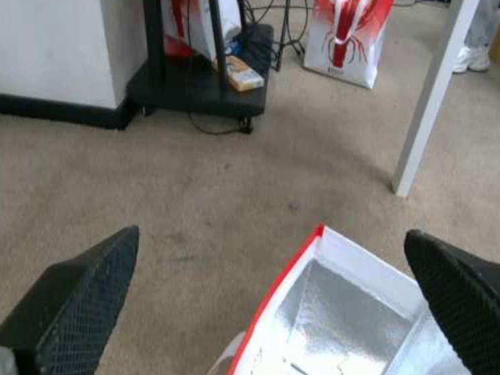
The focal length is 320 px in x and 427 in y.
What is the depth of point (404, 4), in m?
2.266
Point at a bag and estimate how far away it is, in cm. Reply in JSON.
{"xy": [351, 10], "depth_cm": 115.5}
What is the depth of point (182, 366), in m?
0.508
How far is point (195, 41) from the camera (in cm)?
103.4
